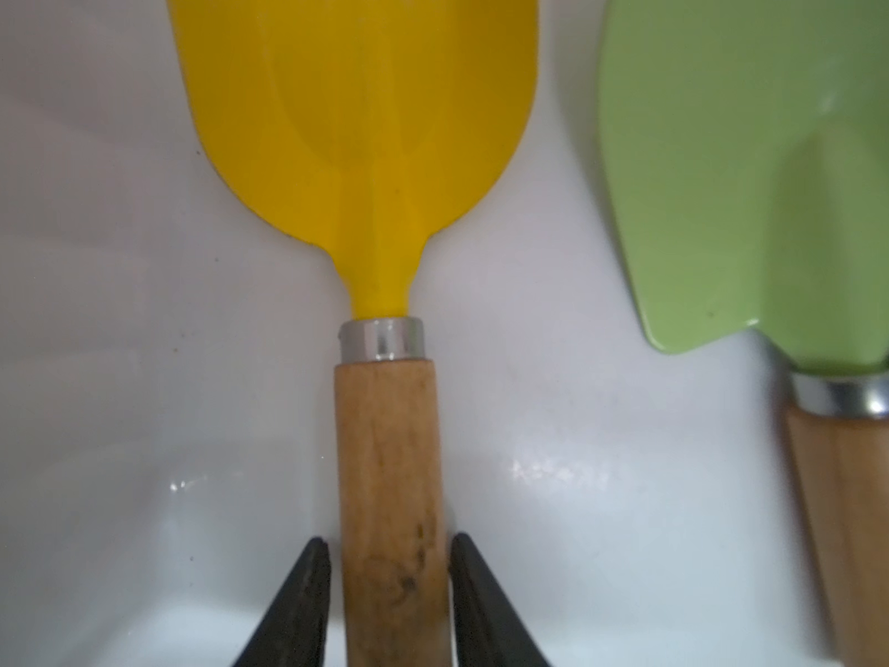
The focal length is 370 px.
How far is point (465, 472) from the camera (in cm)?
9.5
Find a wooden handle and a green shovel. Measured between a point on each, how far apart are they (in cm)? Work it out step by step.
Wooden handle: at (394, 540), depth: about 7.2 cm
Green shovel: at (768, 103), depth: about 6.8 cm
Offset across the image: about 10.3 cm
Depth offset = 7.2 - 6.8 = 0.4 cm
Distance = sqrt(offset across the image^2 + depth offset^2) = sqrt(10.3^2 + 0.4^2) = 10.3 cm
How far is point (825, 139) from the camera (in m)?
0.068
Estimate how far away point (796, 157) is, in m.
0.070
